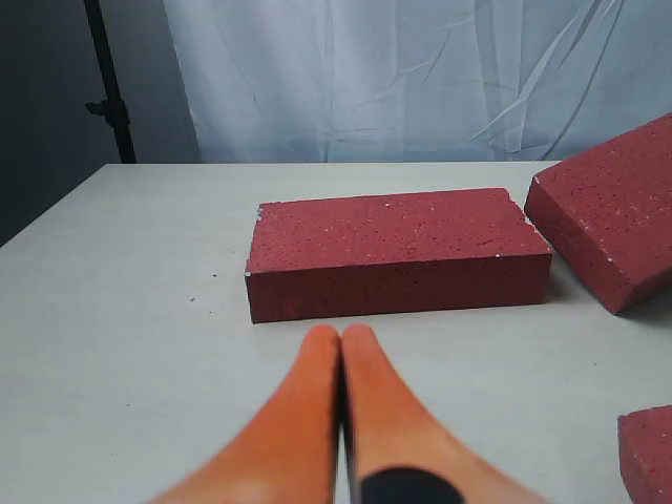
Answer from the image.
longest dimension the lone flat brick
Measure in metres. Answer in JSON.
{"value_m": 0.234}

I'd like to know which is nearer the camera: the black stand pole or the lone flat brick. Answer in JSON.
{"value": "lone flat brick"}

